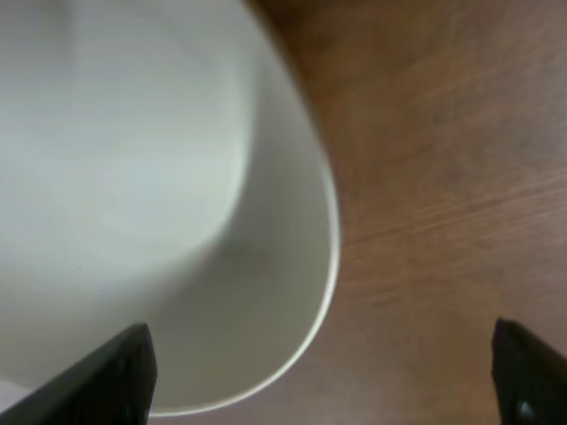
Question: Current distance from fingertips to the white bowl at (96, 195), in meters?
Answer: About 0.135 meters

